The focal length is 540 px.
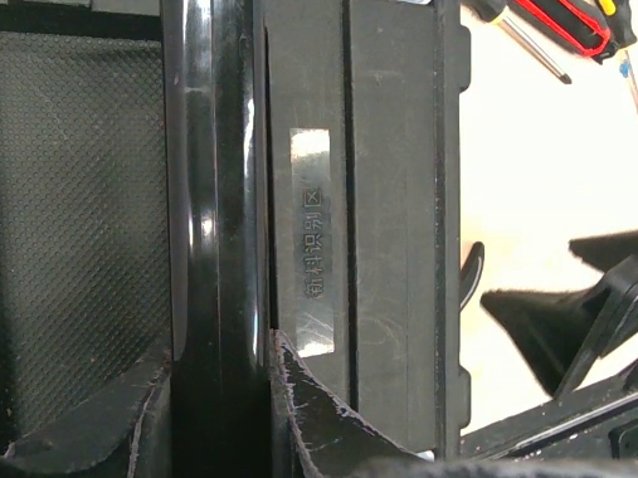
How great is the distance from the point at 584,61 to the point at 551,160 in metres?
0.095

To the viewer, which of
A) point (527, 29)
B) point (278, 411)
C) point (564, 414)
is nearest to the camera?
point (278, 411)

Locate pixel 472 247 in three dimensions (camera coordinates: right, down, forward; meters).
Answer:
(0.124, 0.007, 0.458)

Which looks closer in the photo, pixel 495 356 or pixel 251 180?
pixel 251 180

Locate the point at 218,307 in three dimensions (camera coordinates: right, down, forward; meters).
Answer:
(-0.019, 0.013, 0.097)

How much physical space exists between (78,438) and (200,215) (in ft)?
0.138

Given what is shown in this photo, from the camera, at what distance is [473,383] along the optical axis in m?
0.470

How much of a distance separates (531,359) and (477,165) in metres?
0.176

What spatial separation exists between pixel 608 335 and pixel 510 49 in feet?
0.893

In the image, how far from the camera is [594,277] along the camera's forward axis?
52.6 centimetres

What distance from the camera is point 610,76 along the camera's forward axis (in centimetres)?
52.0

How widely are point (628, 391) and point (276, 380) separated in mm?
569

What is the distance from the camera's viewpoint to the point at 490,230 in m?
0.467

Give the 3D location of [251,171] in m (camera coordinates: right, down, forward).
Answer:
(-0.012, -0.012, 0.097)

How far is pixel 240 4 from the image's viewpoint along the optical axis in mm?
95

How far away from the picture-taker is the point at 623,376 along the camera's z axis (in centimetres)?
55.6

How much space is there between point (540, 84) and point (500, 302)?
224 millimetres

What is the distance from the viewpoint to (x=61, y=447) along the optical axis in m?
0.065

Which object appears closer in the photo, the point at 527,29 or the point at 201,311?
the point at 201,311

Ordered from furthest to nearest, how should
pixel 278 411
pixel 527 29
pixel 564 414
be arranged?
pixel 564 414, pixel 527 29, pixel 278 411

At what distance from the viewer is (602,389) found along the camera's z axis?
543 millimetres

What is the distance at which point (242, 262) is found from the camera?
0.097m

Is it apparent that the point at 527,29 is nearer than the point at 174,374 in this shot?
No
